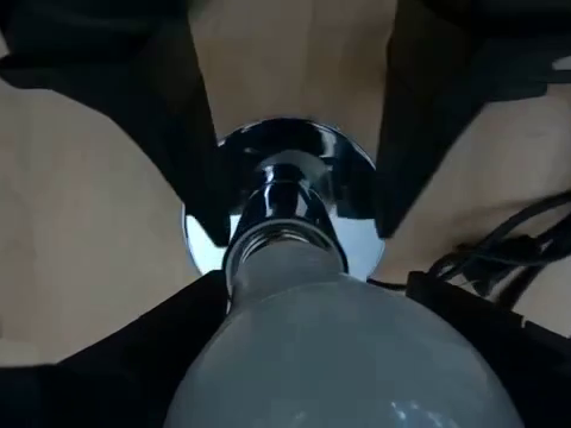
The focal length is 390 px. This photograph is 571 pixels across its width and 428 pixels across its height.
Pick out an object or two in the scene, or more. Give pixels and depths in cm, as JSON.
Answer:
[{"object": "lightbulb", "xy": [346, 356], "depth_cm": 5.3}]

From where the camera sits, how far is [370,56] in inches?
7.11

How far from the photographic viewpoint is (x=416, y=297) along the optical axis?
0.101 meters

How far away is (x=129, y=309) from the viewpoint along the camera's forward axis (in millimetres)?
212

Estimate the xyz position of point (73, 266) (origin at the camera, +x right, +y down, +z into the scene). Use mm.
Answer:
(-114, 29, 205)

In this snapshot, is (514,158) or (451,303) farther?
(514,158)

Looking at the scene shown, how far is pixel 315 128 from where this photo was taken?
0.610 feet

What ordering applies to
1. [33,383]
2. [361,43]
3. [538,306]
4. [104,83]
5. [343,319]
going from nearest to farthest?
[33,383] → [343,319] → [104,83] → [361,43] → [538,306]

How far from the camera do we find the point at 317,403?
49 mm

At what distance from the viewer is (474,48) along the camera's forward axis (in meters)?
0.082

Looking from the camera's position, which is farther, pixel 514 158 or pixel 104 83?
pixel 514 158

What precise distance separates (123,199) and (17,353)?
0.377 ft

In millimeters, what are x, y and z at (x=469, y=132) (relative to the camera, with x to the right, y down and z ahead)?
(92, -41, 193)

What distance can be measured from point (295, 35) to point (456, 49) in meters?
0.105

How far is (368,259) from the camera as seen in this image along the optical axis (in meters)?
0.201

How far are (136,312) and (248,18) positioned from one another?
0.535 ft

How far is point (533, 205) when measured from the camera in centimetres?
20.1

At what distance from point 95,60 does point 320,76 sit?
0.410ft
